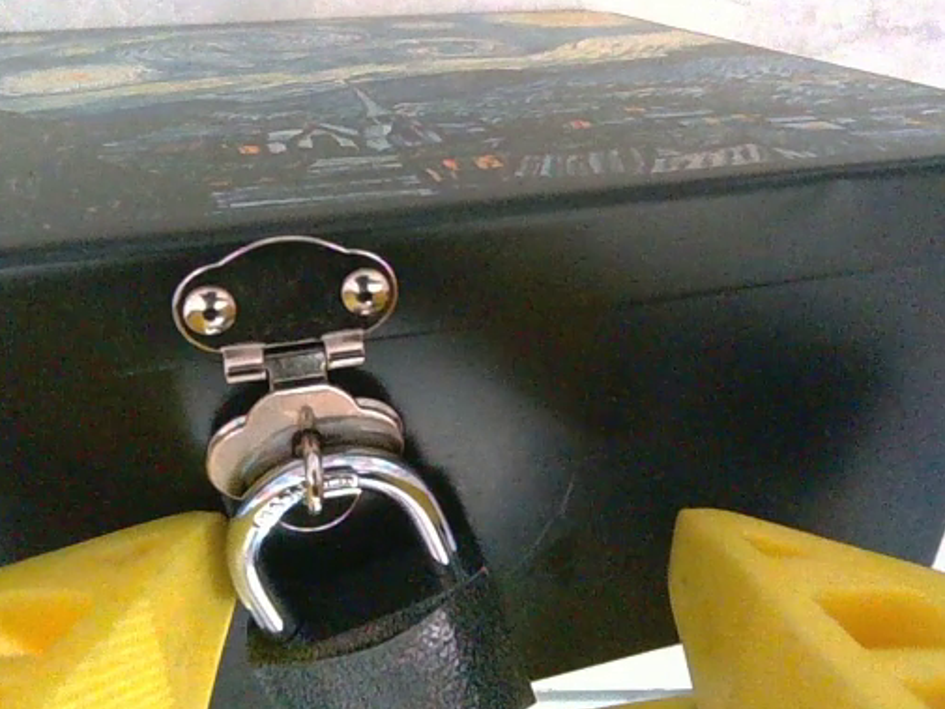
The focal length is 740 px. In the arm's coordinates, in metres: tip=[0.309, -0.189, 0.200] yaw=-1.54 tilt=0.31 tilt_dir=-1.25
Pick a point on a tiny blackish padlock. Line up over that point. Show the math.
Tiny blackish padlock: at (382, 650)
Spot straight below the gripper: (450, 547)
Gap right in the picture ≈ -0.010 m
Gap up in the picture ≈ -0.009 m
Picture right, in the arm's axes = (cos(yaw), sin(yaw)) = (cos(-1.54), sin(-1.54)) = (0.031, -1.000)
Picture up, in the arm's axes = (-sin(yaw), cos(yaw)) = (1.000, 0.031)
Move = gap right × picture right + gap up × picture up = -0.010 × (0.031, -1.000) + (-0.009) × (1.000, 0.031) = (-0.009, 0.010) m
Goal = tip + move = (0.309, -0.189) + (-0.009, 0.010) = (0.300, -0.179) m
Length of the move = √((-0.009)² + 0.010²) = 0.013 m
Lined up before moving (within 0.02 m)? 0.013 < 0.02, so yes
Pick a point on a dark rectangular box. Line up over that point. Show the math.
Dark rectangular box: at (755, 326)
Spot straight below the gripper: (450, 547)
Gap right in the picture ≈ 0.044 m
Gap up in the picture ≈ 0.023 m
Picture right, in the arm's axes = (cos(yaw), sin(yaw)) = (cos(-1.54), sin(-1.54)) = (0.031, -1.000)
Picture up, in the arm's axes = (-sin(yaw), cos(yaw)) = (1.000, 0.031)
Move = gap right × picture right + gap up × picture up = 0.044 × (0.031, -1.000) + 0.023 × (1.000, 0.031) = (0.024, -0.043) m
Goal = tip + move = (0.309, -0.189) + (0.024, -0.043) = (0.333, -0.232) m
Length of the move = √(0.024² + (-0.043)²) = 0.049 m
Lined up before moving (within 0.02 m)? 0.049 ≥ 0.02, so no
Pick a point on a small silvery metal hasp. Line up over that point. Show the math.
Small silvery metal hasp: at (289, 309)
Spot straight below the gripper: (450, 547)
Gap right in the picture ≈ -0.017 m
Gap up in the picture ≈ 0.034 m
Picture right, in the arm's axes = (cos(yaw), sin(yaw)) = (cos(-1.54), sin(-1.54)) = (0.031, -1.000)
Picture up, in the arm's axes = (-sin(yaw), cos(yaw)) = (1.000, 0.031)
Move = gap right × picture right + gap up × picture up = -0.017 × (0.031, -1.000) + 0.034 × (1.000, 0.031) = (0.033, 0.018) m
Goal = tip + move = (0.309, -0.189) + (0.033, 0.018) = (0.342, -0.171) m
Length of the move = √(0.033² + 0.018²) = 0.038 m
Lined up before moving (within 0.02 m)? 0.038 ≥ 0.02, so no
